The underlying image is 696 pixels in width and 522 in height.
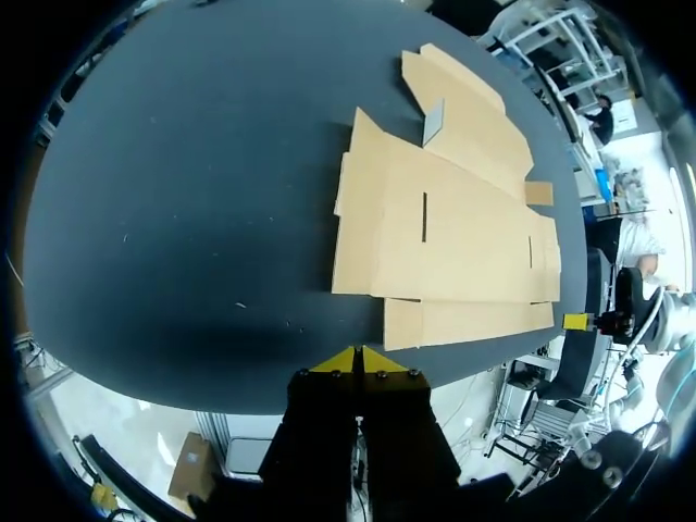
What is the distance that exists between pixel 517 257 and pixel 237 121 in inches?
12.80

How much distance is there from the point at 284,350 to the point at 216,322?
0.05 metres

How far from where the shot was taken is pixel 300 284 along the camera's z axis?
14.7cm

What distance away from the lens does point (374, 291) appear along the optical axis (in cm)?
16.4

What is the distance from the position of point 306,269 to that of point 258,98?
14.8 centimetres

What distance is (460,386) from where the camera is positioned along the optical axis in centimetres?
117.7

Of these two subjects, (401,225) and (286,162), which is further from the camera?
(401,225)

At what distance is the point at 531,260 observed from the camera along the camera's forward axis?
25.1cm

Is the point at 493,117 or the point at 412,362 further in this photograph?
the point at 493,117

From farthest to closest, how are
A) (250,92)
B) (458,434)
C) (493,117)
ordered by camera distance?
(458,434) > (493,117) > (250,92)

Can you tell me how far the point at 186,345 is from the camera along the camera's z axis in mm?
116

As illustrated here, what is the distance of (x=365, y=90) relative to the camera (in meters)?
0.17

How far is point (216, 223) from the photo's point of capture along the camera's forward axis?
127 mm

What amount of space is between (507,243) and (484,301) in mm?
83

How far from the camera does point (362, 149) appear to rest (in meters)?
0.15

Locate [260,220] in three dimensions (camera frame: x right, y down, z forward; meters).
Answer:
(-0.064, -0.032, 0.138)

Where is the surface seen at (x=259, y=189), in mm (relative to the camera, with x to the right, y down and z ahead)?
(-67, -53, 138)

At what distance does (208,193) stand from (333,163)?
93mm

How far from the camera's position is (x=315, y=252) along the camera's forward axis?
15.1 cm

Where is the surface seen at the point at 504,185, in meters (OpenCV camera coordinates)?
(0.186, -0.106, 0.235)

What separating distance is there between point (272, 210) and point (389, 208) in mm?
87

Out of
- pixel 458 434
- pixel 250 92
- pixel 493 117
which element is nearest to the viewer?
pixel 250 92

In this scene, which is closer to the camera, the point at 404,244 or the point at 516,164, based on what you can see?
the point at 404,244
